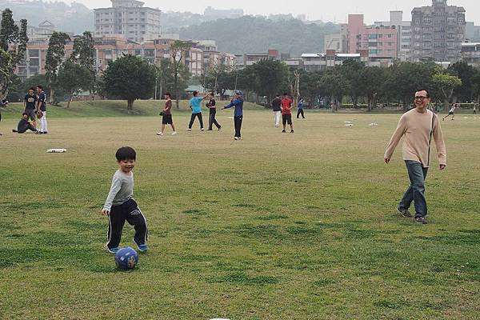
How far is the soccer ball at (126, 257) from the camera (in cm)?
727.7
